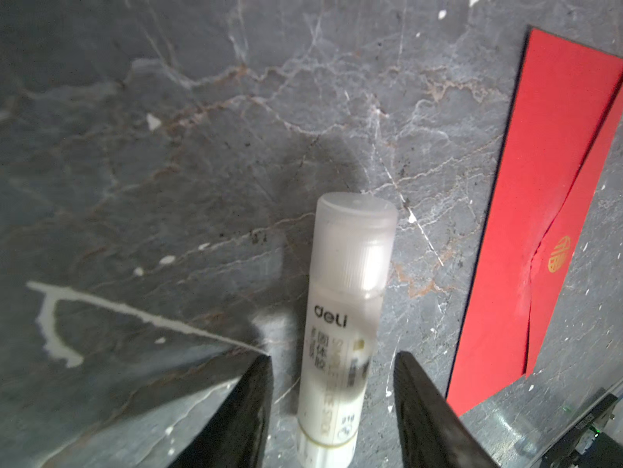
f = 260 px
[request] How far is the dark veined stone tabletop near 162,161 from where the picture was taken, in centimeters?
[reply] 6.9 cm
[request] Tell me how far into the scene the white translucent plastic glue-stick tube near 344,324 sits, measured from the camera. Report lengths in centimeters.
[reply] 8.2 cm
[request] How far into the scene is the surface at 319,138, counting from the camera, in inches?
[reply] 3.2 in
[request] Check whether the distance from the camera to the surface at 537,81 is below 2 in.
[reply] Nope
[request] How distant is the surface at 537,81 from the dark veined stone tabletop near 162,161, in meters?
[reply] 0.155 m
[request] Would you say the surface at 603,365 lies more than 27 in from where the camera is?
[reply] Nope
